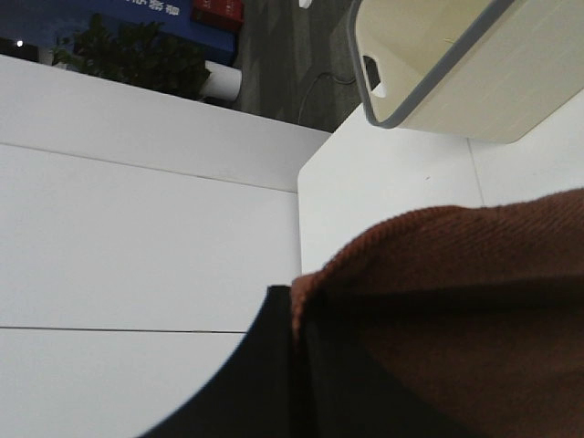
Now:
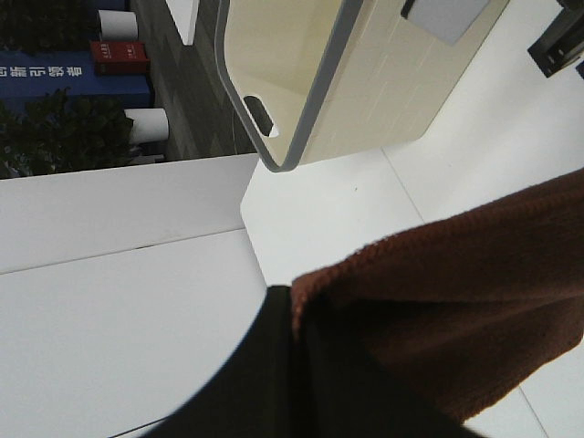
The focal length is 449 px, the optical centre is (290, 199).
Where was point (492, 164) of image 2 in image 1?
[580, 181]
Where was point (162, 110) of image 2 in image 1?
[239, 72]
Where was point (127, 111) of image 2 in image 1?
[207, 63]
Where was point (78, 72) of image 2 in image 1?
[176, 12]
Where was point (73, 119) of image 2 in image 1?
[157, 53]
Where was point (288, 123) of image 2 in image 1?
[398, 89]
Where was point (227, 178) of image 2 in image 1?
[293, 144]
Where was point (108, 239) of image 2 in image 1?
[174, 159]
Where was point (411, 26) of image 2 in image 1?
[558, 24]
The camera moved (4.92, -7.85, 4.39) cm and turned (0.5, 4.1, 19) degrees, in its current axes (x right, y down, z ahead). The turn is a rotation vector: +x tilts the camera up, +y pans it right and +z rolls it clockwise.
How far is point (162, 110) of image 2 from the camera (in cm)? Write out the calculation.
Same point in image 1: (239, 72)
Lens distortion: small
Corrected for the turn = (239, 72) rotated by (-0.5, -4.1, -19) degrees = (168, 104)
Parallax in x = 168 − 162 = 6 px, too small to triangulate
Depth ≈ 467.5 cm
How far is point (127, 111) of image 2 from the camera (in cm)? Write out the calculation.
Same point in image 1: (207, 63)
Lens distortion: small
Corrected for the turn = (207, 63) rotated by (-0.5, -4.1, -19) degrees = (134, 105)
Parallax in x = 134 − 127 = 7 px, too small to triangulate
Depth ≈ 450.2 cm
